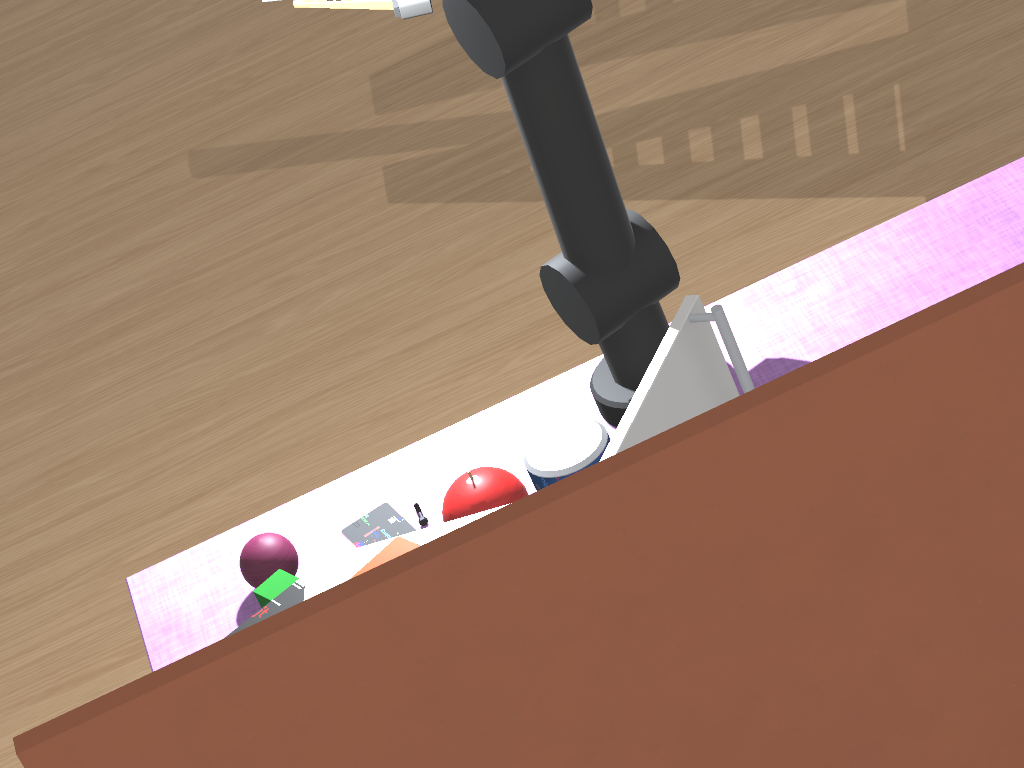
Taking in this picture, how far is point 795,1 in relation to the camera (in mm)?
5676

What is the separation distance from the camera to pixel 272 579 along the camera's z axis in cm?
319.1

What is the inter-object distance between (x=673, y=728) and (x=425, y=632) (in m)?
0.217

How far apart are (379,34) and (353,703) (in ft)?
12.683

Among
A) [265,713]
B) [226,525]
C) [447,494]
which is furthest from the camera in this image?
[226,525]

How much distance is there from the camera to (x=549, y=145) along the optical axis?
9.980ft

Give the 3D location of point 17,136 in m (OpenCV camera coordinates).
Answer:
(-0.932, -0.467, 6.317)

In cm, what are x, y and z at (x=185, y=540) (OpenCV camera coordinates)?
(-49.2, 23.6, 504.6)

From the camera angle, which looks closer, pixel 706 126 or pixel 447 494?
pixel 447 494

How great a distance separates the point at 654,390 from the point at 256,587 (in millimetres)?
465

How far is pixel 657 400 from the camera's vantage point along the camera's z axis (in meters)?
3.019

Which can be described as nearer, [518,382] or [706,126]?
[518,382]

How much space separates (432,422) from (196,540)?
39.7 centimetres

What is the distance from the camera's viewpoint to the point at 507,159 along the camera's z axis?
5601mm

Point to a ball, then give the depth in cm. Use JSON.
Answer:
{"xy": [267, 558], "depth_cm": 320.0}

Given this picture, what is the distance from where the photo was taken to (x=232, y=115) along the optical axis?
607.5 centimetres

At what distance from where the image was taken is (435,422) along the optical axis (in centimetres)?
505.8

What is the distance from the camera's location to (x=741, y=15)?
18.712 ft
